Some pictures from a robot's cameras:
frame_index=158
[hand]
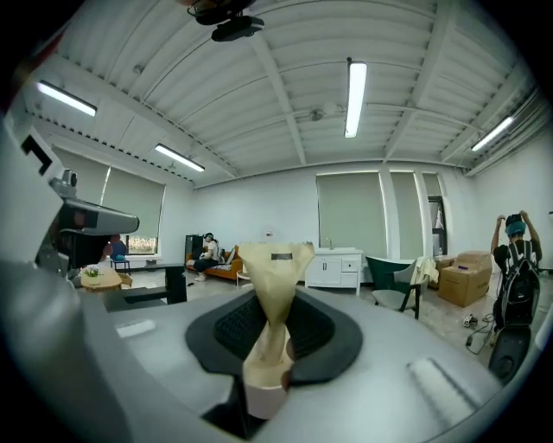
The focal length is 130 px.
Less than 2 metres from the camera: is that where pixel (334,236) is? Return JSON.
{"estimate": false}
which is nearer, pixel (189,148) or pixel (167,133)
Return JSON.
{"estimate": "pixel (167,133)"}
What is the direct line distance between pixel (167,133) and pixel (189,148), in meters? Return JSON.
{"estimate_m": 0.52}
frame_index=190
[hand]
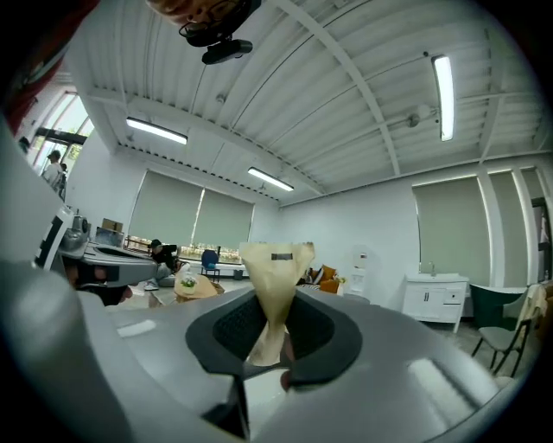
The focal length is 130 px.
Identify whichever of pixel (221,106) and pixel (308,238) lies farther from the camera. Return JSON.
{"estimate": "pixel (308,238)"}
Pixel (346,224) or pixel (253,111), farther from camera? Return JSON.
{"estimate": "pixel (346,224)"}
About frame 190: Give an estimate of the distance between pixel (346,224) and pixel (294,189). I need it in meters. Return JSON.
{"estimate_m": 1.80}
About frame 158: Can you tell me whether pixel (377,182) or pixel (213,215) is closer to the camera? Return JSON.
{"estimate": "pixel (377,182)"}
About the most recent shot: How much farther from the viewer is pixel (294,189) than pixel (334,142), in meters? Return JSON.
{"estimate_m": 2.01}
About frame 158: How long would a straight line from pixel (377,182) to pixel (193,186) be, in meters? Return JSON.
{"estimate_m": 5.63}
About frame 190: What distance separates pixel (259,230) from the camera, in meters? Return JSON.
{"estimate_m": 4.49}
